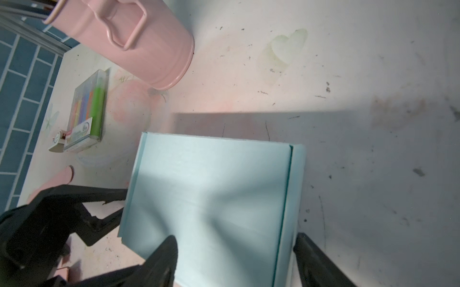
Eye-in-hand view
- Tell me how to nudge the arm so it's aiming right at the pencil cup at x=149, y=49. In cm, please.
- 9.1 cm left, then 10.0 cm up
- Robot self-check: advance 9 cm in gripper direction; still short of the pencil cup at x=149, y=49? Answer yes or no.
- yes
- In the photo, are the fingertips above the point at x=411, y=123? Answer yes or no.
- no
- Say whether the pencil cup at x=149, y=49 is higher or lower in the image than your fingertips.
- higher
